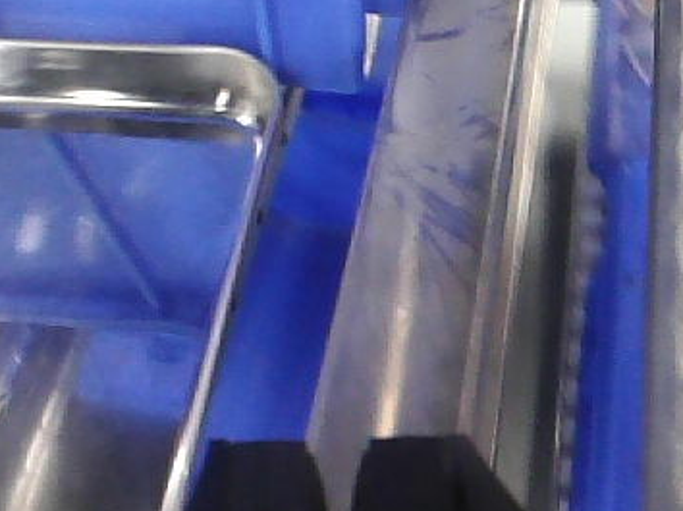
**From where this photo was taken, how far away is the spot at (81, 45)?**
In this image, the depth of the spot at (81, 45) is roughly 33.6cm.

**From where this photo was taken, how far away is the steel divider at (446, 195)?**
In this image, the depth of the steel divider at (446, 195) is roughly 27.2cm.

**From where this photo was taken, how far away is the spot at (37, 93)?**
In this image, the depth of the spot at (37, 93) is roughly 34.7cm.

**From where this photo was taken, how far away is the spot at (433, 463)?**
In this image, the depth of the spot at (433, 463) is roughly 10.6cm.

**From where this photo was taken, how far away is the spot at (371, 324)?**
In this image, the depth of the spot at (371, 324) is roughly 25.1cm.

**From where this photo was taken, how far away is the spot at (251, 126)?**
In this image, the depth of the spot at (251, 126) is roughly 33.5cm.

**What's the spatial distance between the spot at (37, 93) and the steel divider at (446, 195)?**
The spot at (37, 93) and the steel divider at (446, 195) sit about 16.5cm from each other.

